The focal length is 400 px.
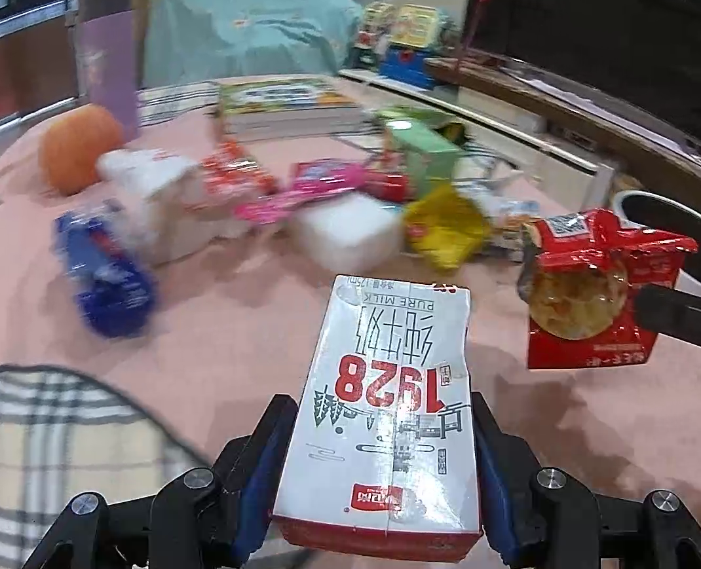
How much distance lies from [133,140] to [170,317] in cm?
32.8

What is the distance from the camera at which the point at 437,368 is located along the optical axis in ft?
0.34

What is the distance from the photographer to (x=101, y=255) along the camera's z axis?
18.6 centimetres

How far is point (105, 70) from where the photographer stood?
350mm

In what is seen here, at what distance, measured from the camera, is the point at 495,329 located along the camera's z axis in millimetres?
218

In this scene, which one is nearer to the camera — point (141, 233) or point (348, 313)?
point (348, 313)

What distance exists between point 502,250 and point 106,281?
0.796 feet

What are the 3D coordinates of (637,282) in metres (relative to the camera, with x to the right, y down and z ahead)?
(0.113, -0.002, 0.131)

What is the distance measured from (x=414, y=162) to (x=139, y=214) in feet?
0.71

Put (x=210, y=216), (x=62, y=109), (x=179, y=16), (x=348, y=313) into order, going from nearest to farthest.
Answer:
(x=348, y=313) → (x=210, y=216) → (x=179, y=16) → (x=62, y=109)

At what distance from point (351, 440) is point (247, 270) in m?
0.17

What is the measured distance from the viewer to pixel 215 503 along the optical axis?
6.9 centimetres

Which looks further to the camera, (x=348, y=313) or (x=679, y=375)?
(x=679, y=375)

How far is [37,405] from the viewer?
152 millimetres

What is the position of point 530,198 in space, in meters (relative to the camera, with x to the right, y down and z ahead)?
(0.169, -0.083, 0.350)

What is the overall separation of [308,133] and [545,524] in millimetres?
436

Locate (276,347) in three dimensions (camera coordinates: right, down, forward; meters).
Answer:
(-0.037, 0.031, 0.199)

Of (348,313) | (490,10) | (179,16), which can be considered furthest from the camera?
(179,16)

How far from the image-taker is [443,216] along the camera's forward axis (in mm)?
227

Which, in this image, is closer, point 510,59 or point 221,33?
point 510,59

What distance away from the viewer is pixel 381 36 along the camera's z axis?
1.51 metres

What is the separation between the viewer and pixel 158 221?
21.1 centimetres

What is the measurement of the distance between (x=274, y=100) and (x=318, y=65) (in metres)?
1.36
